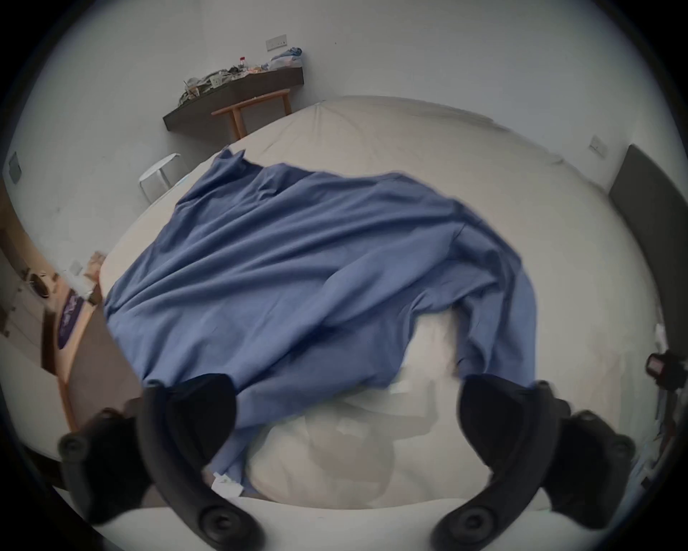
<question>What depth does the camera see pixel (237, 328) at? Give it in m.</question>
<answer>Roughly 0.179 metres from the viewpoint.</answer>
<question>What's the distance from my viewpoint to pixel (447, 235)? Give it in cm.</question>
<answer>Estimated at 22.1 centimetres.</answer>
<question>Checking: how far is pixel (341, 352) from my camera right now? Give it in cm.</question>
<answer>It's about 16.5 centimetres away.</answer>
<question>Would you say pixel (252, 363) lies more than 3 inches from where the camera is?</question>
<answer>yes</answer>
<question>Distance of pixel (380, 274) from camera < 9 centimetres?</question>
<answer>no</answer>
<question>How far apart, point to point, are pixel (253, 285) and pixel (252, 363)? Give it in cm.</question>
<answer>Around 8.4 centimetres, point to point.</answer>
